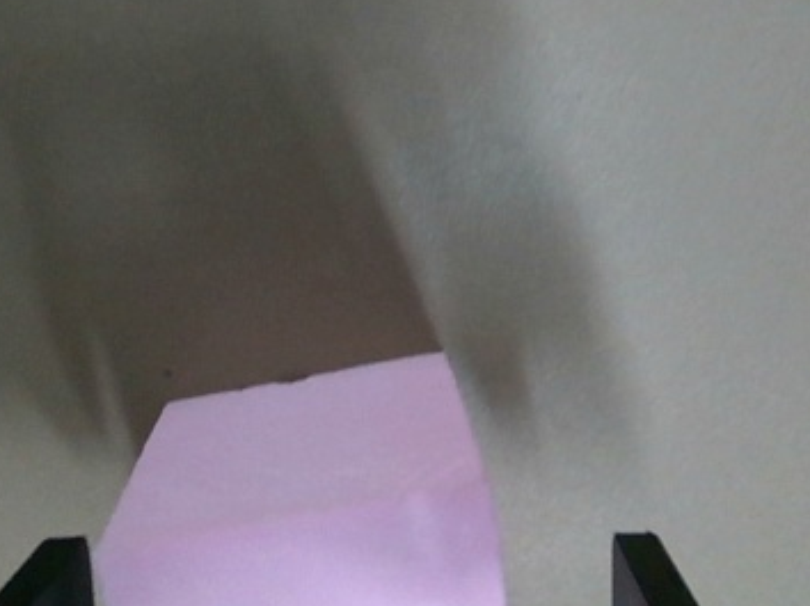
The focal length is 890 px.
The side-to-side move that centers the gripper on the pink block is 0.6cm left.
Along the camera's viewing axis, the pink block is 13.6cm out.
